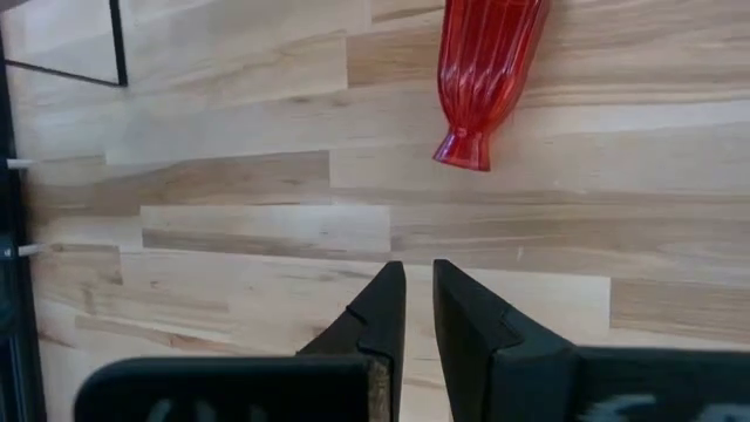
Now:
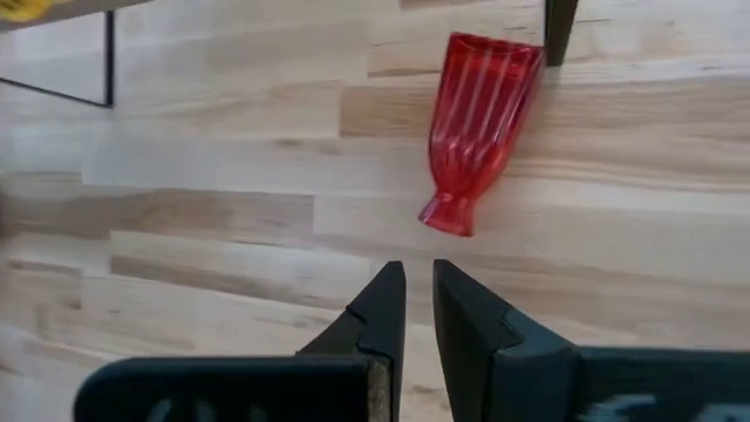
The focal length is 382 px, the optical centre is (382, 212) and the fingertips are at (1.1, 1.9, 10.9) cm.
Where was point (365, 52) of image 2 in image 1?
out of view
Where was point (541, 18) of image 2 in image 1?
out of view
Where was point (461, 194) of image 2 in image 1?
[474, 128]
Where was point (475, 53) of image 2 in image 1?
out of view
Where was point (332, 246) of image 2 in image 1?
[350, 198]
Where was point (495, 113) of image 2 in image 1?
[502, 43]
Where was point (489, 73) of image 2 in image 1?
[493, 3]
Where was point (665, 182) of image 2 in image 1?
[692, 95]
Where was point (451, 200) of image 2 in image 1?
[465, 136]
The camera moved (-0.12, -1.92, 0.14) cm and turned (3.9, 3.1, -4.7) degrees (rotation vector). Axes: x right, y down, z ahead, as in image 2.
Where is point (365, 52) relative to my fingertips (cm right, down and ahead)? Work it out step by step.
Same point in image 1: out of view, so can't triangulate
Depth: about 28.2 cm
Right of the camera = (x - centre x) * depth / focal length = (365 - 382) * 28.2 / 382 = -1.3 cm
Down from the camera = (y - centre y) * depth / focal length = (52 - 212) * 28.2 / 382 = -11.8 cm
Offset = (right, down, depth) - fingertips = (-1.3, -11.8, 28.2) - (1.1, 1.9, 10.9) = (-2.4, -13.7, 17.3) cm
Between the fingers? no
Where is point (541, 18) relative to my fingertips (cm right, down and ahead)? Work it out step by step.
Same point in image 1: out of view, so can't triangulate
Depth: about 24.0 cm
Right of the camera: about 10.1 cm
Down from the camera: about -12.3 cm
Offset = (right, down, depth) - fingertips = (10.1, -12.3, 24.0) - (1.1, 1.9, 10.9) = (9.0, -14.2, 13.1) cm
Between the fingers? no
